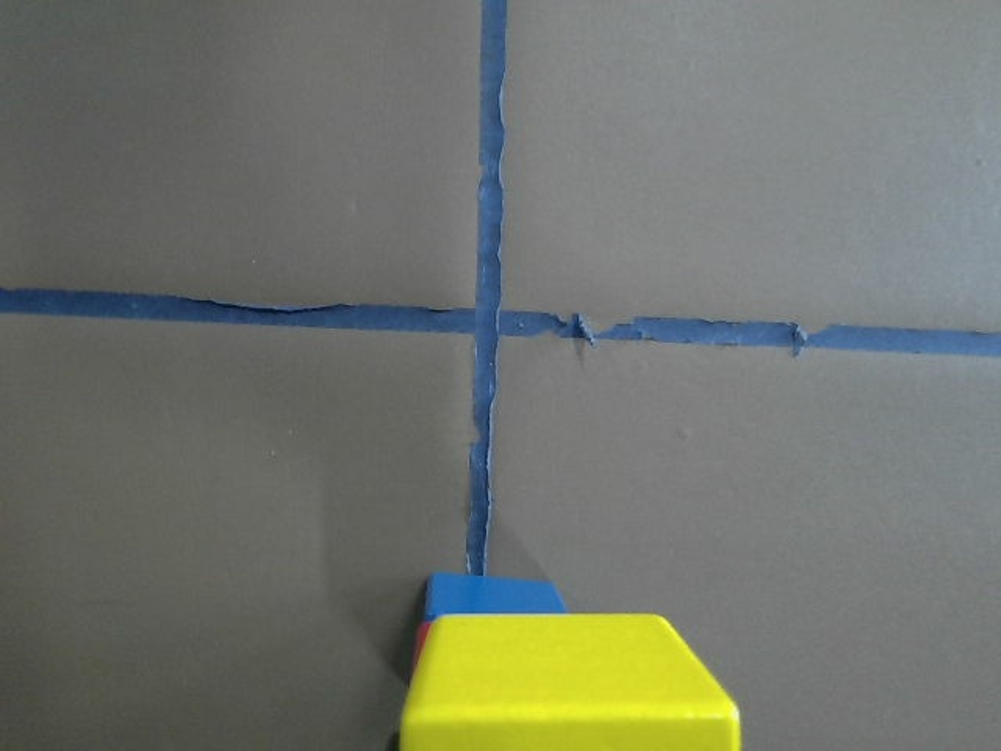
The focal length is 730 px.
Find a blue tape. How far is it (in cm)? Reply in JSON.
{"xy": [488, 199], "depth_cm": 28.7}
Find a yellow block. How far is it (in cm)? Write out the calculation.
Location: (502, 681)
Endpoints: (412, 682), (717, 682)
Apparent size = 717 − 412 = 305 px
Actual size ≈ 5.1 cm
Depth = focal length × actual size ÷ apparent size = 730 × 5.1 ÷ 305 = 12.2 cm
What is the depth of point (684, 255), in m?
0.29
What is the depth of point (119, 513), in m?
0.28
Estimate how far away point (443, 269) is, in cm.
28.6
